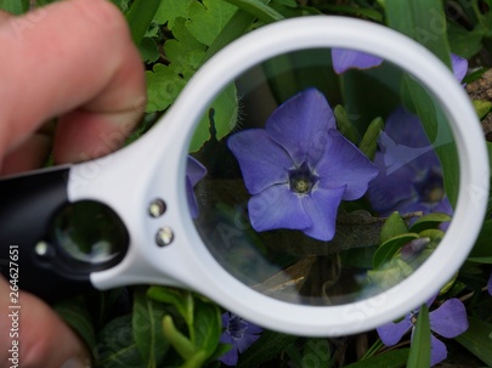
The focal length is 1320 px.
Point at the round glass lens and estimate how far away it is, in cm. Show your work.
Location: (322, 176)
Edge pixels: (188, 201), (456, 152)
Apparent span = sqrt((456 - 188)^2 + (201 - 152)^2) = 272 px
Real span: about 8.6 cm
Depth = focal length * real span / apparent span = 1320 * 8.6 / 272 = 41.7 cm
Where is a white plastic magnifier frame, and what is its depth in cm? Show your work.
Location: (188, 249)
Edge pixels: (72, 198), (484, 147)
Apparent span = sqrt((484 - 72)^2 + (198 - 147)^2) = 415 px
Real span: about 11.3 cm
Depth = focal length * real span / apparent span = 1320 * 11.3 / 415 = 35.9 cm
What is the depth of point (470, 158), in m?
0.353
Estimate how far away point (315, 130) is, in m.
0.423
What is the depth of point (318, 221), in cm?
42.5
